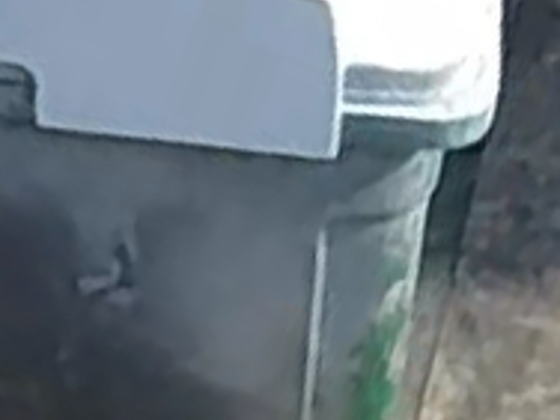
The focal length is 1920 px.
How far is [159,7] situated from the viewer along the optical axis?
1.092m

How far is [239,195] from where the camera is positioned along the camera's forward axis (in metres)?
1.378

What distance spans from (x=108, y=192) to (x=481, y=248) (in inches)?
29.21

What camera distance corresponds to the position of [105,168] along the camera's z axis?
53.13 inches

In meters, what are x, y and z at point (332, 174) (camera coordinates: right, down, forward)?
(0.037, -0.025, 1.371)

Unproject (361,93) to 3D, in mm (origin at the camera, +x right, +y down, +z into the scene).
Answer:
(54, -76, 1264)

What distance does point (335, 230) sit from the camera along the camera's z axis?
1405 mm

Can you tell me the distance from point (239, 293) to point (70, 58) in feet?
1.200

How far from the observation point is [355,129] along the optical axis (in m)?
1.287

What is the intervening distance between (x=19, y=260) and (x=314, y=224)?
22.1 cm

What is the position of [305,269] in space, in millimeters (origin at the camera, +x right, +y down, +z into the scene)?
(19, 44, 1428)

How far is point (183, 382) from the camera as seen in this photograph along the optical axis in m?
1.511

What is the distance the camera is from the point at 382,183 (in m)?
1.375

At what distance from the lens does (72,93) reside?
1143 mm

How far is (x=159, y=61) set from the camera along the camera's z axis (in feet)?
3.661
